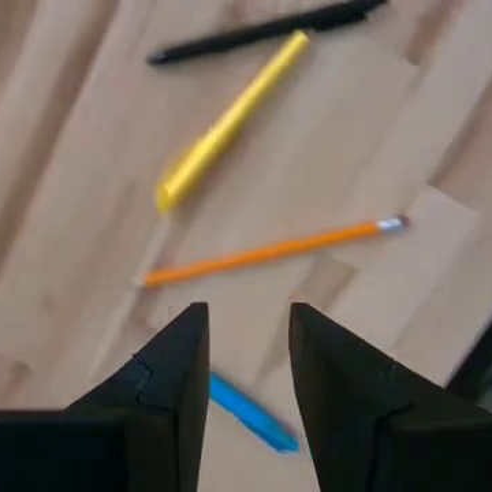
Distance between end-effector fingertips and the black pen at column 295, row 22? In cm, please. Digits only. 22.0
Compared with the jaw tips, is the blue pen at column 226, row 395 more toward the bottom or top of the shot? bottom
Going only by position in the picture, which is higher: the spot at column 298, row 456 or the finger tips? the finger tips
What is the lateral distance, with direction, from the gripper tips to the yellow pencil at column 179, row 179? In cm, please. 3.3 left
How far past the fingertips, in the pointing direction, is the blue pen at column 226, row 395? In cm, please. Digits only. 16.3
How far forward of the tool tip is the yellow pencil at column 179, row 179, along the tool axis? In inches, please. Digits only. 7.0
